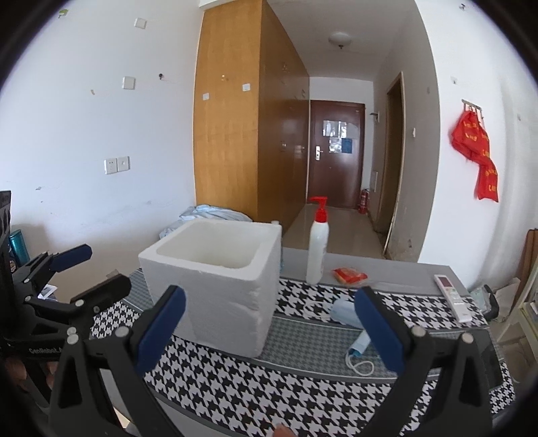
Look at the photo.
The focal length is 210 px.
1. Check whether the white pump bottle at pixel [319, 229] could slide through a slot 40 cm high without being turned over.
yes
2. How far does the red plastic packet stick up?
As it sits, the red plastic packet is 2.6 cm tall.
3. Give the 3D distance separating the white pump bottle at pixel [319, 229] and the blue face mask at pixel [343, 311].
The distance of the white pump bottle at pixel [319, 229] from the blue face mask at pixel [343, 311] is about 17.1 cm.
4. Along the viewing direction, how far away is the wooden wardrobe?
Looking through the camera, the wooden wardrobe is about 131.8 cm away.
